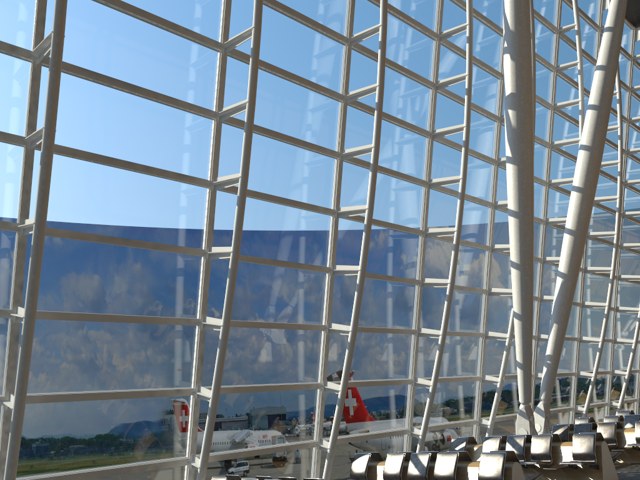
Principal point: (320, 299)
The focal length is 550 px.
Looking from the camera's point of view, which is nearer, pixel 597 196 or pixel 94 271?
pixel 94 271

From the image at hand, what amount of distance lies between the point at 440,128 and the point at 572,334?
8.67 m

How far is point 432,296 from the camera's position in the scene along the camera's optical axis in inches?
504

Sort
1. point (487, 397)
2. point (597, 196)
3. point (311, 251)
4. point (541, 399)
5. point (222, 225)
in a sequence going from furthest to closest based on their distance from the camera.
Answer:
point (597, 196) > point (487, 397) > point (541, 399) > point (311, 251) > point (222, 225)

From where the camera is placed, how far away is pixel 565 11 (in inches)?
645

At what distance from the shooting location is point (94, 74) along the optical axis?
25.0 ft

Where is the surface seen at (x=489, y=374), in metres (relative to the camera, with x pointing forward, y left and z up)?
(14.49, -4.46, -1.97)

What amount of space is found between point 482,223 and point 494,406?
4616 millimetres

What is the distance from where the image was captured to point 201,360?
29.1 feet

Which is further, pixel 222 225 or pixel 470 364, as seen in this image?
pixel 470 364

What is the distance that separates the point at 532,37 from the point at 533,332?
25.7 ft

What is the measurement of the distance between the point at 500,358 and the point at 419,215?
4955mm

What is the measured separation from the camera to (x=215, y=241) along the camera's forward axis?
905cm

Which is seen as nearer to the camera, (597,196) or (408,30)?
(408,30)

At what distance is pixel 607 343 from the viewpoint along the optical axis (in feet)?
63.2

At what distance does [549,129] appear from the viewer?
631 inches

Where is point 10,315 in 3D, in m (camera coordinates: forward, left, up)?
(7.06, 3.97, -0.20)

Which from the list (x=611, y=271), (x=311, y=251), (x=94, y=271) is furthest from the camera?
(x=611, y=271)

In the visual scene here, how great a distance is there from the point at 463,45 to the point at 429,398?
840 cm

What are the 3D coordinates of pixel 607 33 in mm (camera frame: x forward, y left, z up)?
(14500, -7574, 7010)

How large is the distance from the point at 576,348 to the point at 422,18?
442 inches

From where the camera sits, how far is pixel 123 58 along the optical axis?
26.1ft

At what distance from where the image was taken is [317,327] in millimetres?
10448
